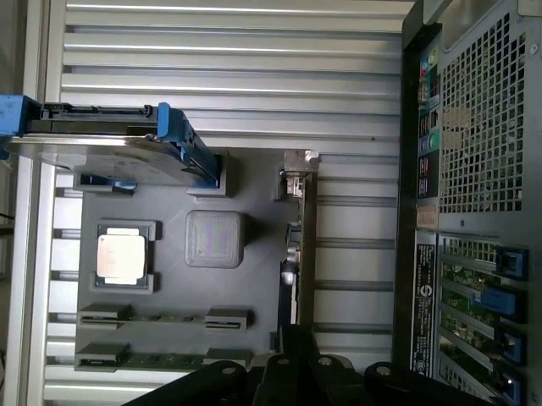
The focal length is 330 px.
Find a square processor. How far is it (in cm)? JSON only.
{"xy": [215, 233], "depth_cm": 16.6}
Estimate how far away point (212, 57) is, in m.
0.314
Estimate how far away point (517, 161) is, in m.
0.175
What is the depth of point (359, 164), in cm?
31.0
